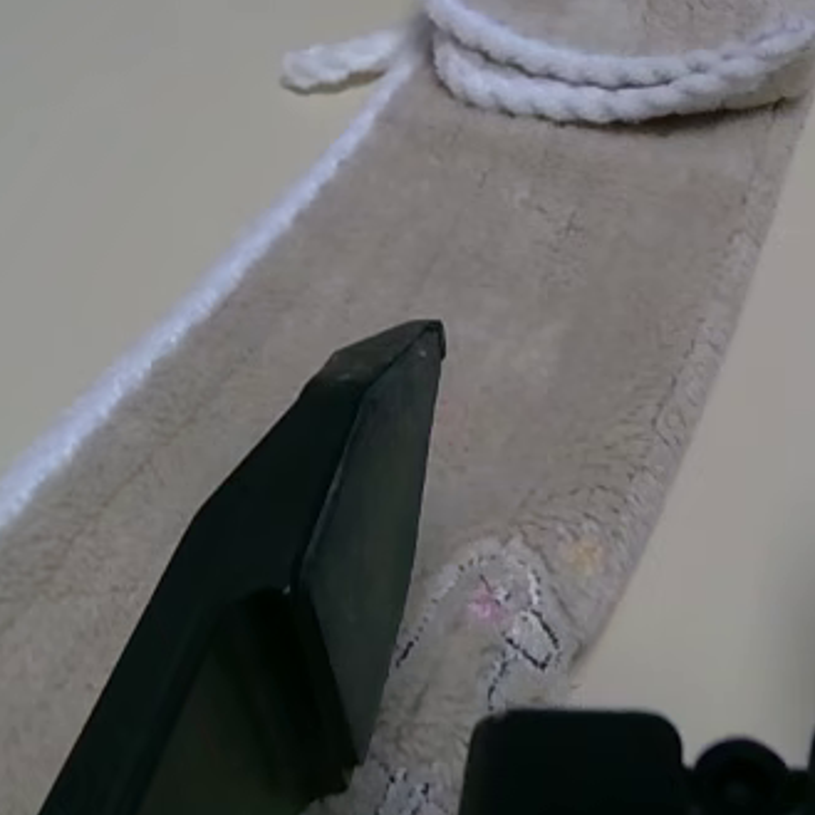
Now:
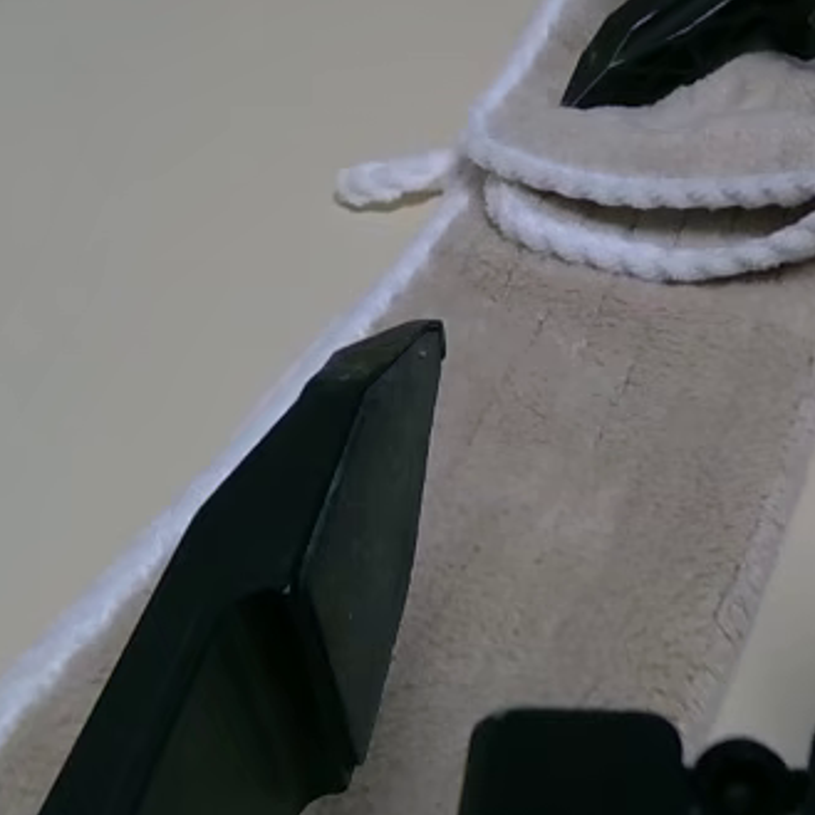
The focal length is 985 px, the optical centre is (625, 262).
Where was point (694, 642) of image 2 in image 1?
[632, 449]
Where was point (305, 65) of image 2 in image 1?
out of view
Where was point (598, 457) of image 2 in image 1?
[541, 293]
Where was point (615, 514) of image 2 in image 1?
[557, 341]
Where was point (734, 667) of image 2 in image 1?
[670, 470]
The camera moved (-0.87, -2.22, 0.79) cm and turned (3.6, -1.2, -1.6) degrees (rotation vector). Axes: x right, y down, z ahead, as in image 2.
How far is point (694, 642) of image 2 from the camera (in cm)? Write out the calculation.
Same point in image 1: (632, 449)
Lens distortion: small
With the camera's turn undone = (632, 449) rotated by (-3.6, 1.2, 1.6) degrees = (647, 514)
Parallax in y = 514 - 642 = -128 px
Pixels from centre = 514 - 262 = 252 px
Depth = (focal length · move down - pixels from centre · move ahead) / parallax = (985 · (-2.22) - 252 · 0.79) / (-128) = (-2186.7 - 199.08) / (-128) = -2385.78 / (-128) = 18.6 cm
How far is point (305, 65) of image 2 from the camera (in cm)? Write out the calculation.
Same point in image 1: out of view, so can't triangulate
Estimated depth ≈ 37.6 cm
